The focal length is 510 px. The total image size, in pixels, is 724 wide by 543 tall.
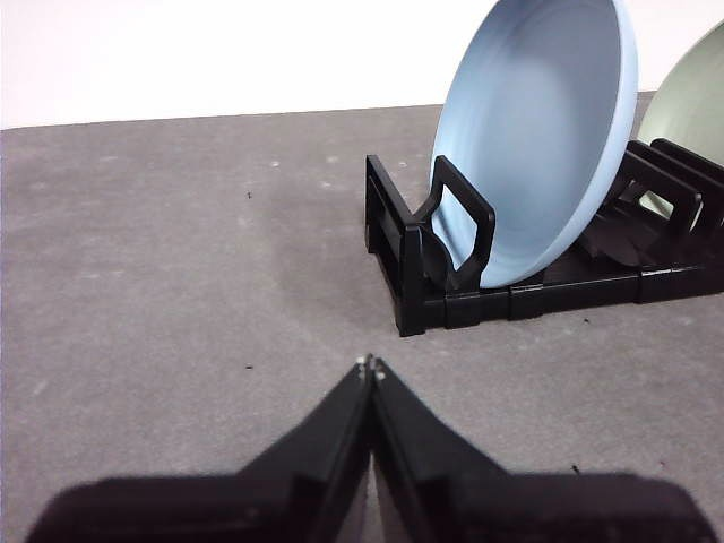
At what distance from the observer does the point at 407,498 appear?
3.09 inches

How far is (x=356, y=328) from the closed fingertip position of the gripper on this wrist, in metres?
0.200

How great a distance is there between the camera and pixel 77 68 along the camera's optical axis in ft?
2.168

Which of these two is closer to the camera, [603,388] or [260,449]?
[260,449]

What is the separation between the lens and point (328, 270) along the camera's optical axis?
38.9 centimetres

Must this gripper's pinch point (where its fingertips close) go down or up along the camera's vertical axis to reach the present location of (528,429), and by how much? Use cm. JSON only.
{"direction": "down", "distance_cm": 5.3}

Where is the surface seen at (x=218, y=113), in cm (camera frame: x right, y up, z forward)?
(-21.3, 22.3, 72.3)

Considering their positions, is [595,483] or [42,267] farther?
[42,267]

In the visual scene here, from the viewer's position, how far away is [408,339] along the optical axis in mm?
323

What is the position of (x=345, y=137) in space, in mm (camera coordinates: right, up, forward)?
(-31, 169, 644)

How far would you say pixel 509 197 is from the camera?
0.349m

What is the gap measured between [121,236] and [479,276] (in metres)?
0.298

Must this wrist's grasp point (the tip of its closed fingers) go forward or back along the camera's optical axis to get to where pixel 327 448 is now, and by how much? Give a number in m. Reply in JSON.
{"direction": "back", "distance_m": 0.047}

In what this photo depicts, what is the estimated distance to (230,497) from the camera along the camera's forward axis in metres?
0.054

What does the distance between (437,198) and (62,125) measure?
1.850 feet

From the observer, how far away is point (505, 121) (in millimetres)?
371

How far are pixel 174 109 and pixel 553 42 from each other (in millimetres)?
548

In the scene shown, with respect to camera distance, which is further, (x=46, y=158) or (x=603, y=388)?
(x=46, y=158)

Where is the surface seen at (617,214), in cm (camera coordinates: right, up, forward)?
(19.8, 4.7, 41.5)

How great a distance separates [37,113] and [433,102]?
54.3cm

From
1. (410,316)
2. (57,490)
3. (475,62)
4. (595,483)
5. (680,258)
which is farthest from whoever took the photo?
(475,62)

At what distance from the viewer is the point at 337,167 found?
56.2 centimetres

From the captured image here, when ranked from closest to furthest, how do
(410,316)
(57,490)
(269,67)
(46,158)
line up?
(57,490) → (410,316) → (46,158) → (269,67)

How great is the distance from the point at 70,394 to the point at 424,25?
2.097 feet

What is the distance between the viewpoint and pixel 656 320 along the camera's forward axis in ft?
1.108

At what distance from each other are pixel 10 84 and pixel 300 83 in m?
0.368

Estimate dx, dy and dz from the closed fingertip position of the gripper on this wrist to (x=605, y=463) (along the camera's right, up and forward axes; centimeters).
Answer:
(11.2, -6.4, 11.4)
